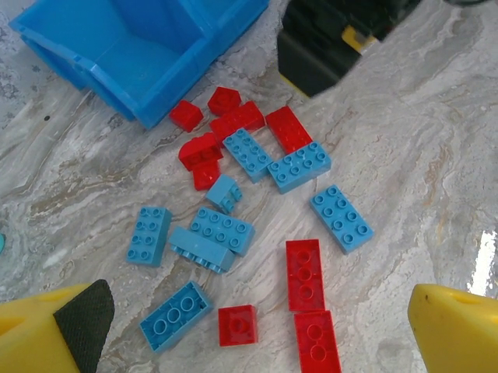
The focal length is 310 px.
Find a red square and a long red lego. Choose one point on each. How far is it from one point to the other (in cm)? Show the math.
Red square: at (237, 325), depth ~ 27.3 cm
Long red lego: at (305, 280), depth ~ 27.6 cm
Difference in the image plane ~ 7.3 cm
Depth difference = 27.6 - 27.3 = 0.3 cm
Total distance = sqrt(difference in the image plane**2 + depth difference**2) = sqrt(7.3**2 + 0.3**2) = 7.3 cm
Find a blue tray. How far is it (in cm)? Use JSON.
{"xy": [141, 52], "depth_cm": 50.4}
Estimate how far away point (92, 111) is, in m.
0.469
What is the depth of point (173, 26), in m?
0.429
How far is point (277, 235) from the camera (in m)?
0.323
